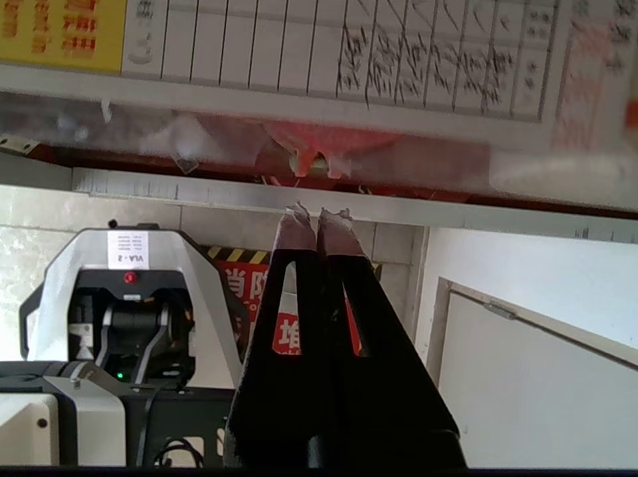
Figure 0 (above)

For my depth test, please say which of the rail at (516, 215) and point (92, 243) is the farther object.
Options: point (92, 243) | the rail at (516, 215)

point (92, 243)

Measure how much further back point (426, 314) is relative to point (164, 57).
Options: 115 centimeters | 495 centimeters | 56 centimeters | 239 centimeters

115 centimeters

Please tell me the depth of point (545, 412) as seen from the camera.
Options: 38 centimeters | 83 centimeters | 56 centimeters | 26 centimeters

83 centimeters

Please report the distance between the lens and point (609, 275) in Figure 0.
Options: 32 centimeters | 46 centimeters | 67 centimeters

67 centimeters

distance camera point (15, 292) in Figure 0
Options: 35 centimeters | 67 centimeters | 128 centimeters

128 centimeters

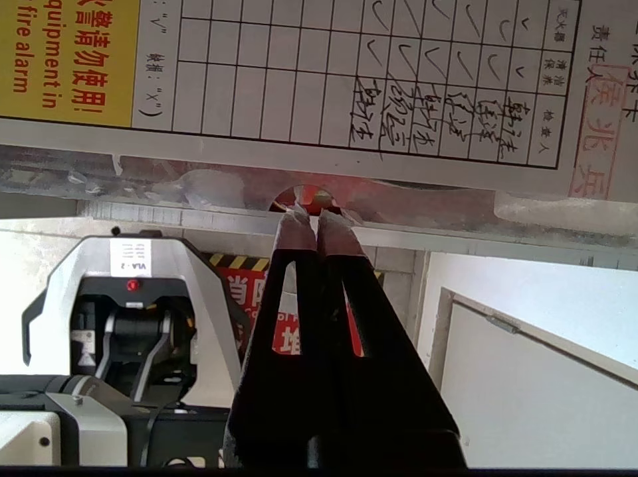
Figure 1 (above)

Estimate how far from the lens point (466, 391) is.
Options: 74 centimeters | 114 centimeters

114 centimeters

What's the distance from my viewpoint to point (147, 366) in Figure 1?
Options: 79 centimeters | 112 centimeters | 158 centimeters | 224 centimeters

112 centimeters

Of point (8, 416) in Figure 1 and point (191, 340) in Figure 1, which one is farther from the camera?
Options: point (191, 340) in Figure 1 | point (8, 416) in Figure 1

point (191, 340) in Figure 1

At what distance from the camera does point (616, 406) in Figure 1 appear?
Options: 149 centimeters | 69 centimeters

69 centimeters

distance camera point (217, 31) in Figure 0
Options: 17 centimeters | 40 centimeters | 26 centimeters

17 centimeters

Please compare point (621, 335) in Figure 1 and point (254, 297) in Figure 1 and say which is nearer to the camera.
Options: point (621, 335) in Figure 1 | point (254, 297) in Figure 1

point (621, 335) in Figure 1

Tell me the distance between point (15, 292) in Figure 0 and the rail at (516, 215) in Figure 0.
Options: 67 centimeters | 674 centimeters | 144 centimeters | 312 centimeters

144 centimeters

